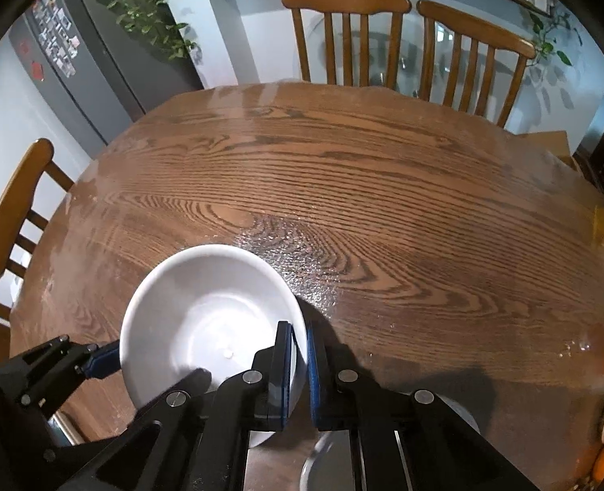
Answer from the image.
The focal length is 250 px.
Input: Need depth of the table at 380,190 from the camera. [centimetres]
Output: 20.7 centimeters
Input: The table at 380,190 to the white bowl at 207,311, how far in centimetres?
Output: 17.0 centimeters
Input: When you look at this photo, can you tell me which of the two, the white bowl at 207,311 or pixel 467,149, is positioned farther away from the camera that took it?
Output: Pixel 467,149
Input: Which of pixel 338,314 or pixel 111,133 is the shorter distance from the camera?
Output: Pixel 338,314
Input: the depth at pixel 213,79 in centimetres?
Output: 101.9 centimeters
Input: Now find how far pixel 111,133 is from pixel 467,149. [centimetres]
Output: 124.1 centimeters
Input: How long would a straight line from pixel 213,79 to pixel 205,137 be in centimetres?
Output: 108.5 centimeters
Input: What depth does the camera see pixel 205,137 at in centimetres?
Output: 28.5 centimeters
